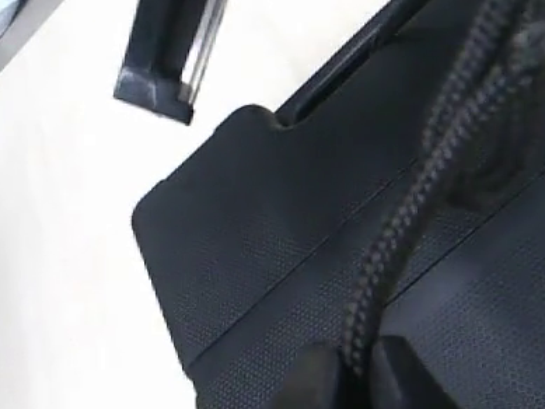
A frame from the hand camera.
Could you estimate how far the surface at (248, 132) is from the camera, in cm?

Its depth is about 28.6cm.

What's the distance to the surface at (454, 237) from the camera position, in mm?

Approximately 207mm.

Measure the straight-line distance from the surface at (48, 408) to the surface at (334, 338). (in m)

It's about 0.247m.

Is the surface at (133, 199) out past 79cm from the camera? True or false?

false

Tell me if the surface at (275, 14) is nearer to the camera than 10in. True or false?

false

